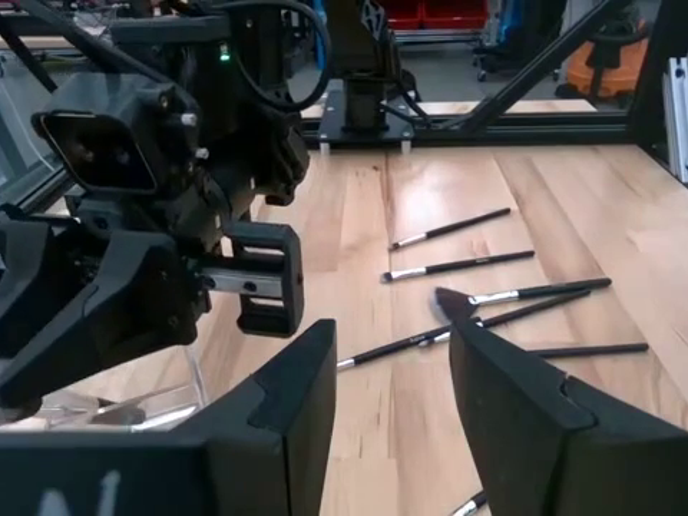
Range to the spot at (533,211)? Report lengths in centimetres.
It's about 48.1 centimetres away.

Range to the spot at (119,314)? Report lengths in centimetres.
It's about 19.4 centimetres away.

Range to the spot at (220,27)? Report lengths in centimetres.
It's about 21.6 centimetres away.

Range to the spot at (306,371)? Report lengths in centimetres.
It's about 7.7 centimetres away.

